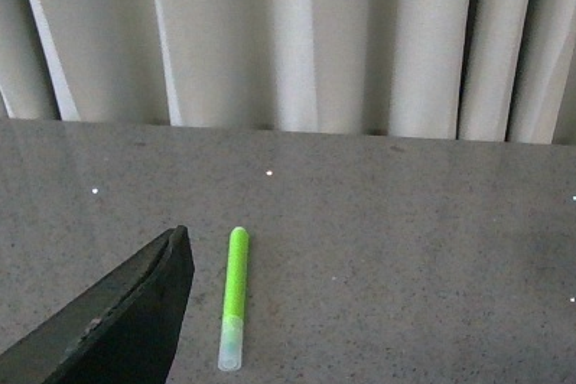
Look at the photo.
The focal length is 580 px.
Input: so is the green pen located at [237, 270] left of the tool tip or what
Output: Yes.
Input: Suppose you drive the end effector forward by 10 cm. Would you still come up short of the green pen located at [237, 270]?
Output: Yes.
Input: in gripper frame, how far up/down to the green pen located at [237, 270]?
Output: Down by 25.7 cm.
